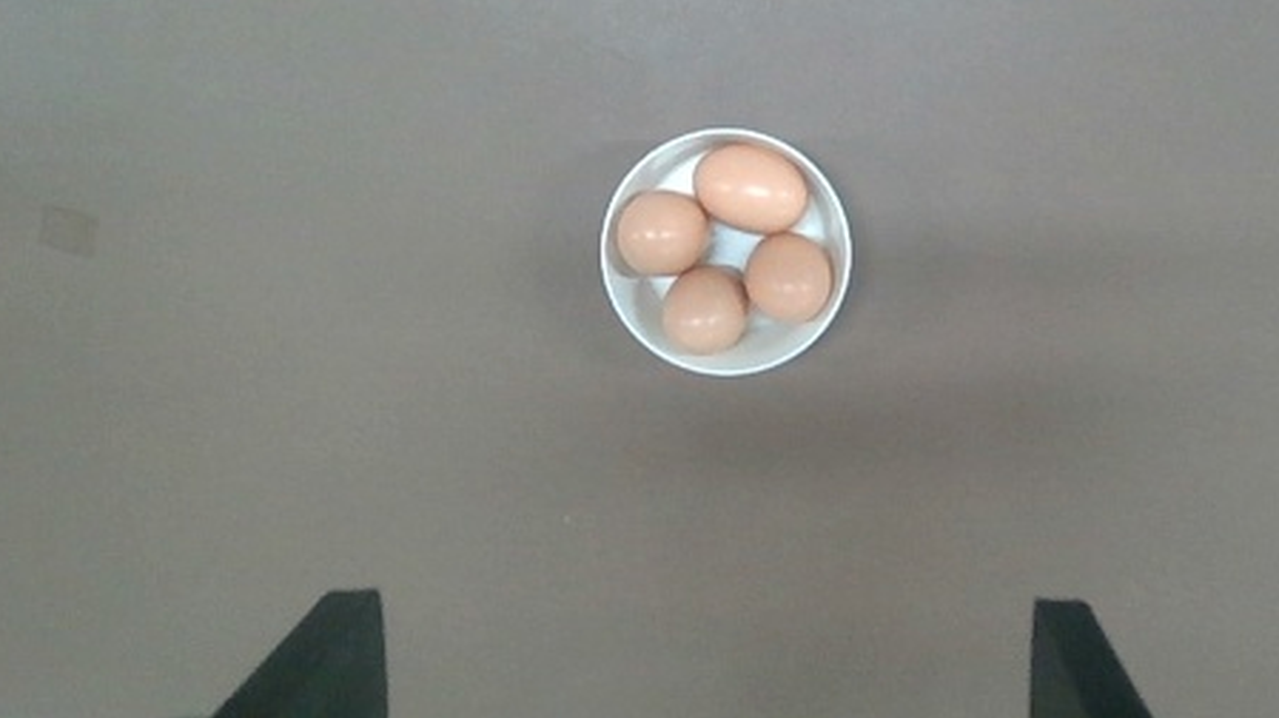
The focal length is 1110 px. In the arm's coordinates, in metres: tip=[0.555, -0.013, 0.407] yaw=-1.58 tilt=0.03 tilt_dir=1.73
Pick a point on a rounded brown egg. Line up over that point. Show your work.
Rounded brown egg: at (787, 269)
Going straight down, the gripper lands at: (780, 255)
Error right in the picture ≈ 0.003 m
Error up in the picture ≈ -0.006 m
Picture right, in the arm's axes = (cos(yaw), sin(yaw)) = (cos(-1.58), sin(-1.58)) = (-0.009, -1.000)
Picture up, in the arm's axes = (-sin(yaw), cos(yaw)) = (1.000, -0.009)
Move = error right * picture right + error up * picture up = 0.003 * (-0.009, -1.000) + (-0.006) * (1.000, -0.009) = (-0.006, -0.003) m
Goal = tip + move = (0.555, -0.013) + (-0.006, -0.003) = (0.549, -0.016) m
Length of the move = sqrt((-0.006)^2 + (-0.003)^2) = 0.007 m
Lined up already (within 0.02 m)? 0.007 < 0.02, so yes
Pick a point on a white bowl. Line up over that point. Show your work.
White bowl: at (665, 169)
Going straight down, the gripper lands at: (780, 255)
Error right in the picture ≈ -0.057 m
Error up in the picture ≈ 0.040 m
Picture right, in the arm's axes = (cos(yaw), sin(yaw)) = (cos(-1.58), sin(-1.58)) = (-0.009, -1.000)
Picture up, in the arm's axes = (-sin(yaw), cos(yaw)) = (1.000, -0.009)
Move = error right * picture right + error up * picture up = -0.057 * (-0.009, -1.000) + 0.040 * (1.000, -0.009) = (0.041, 0.057) m
Goal = tip + move = (0.555, -0.013) + (0.041, 0.057) = (0.596, 0.044) m
Length of the move = sqrt(0.041^2 + 0.057^2) = 0.070 m
Lined up already (within 0.02 m)? 0.070 >= 0.02, so no
